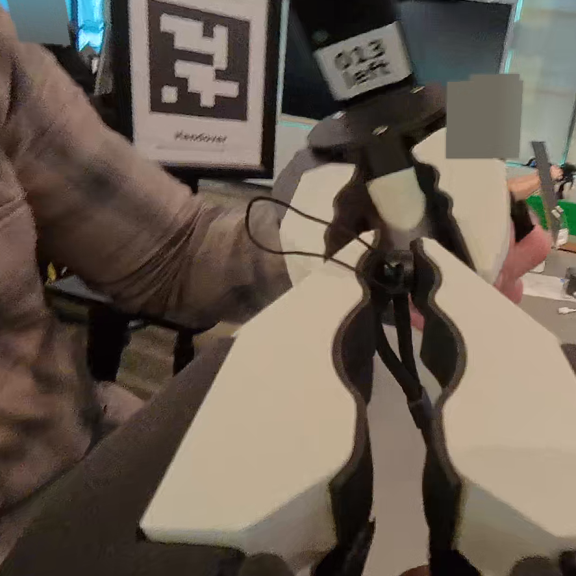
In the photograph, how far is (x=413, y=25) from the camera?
3565 millimetres

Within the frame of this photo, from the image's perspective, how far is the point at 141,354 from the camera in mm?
2234

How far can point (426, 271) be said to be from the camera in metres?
0.114

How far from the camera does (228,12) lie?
817mm

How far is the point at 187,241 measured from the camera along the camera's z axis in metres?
0.491

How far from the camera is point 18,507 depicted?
0.435 m

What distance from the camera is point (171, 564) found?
2.54 inches

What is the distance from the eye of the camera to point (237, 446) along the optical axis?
0.254 ft

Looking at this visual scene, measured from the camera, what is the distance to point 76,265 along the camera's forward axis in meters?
0.488
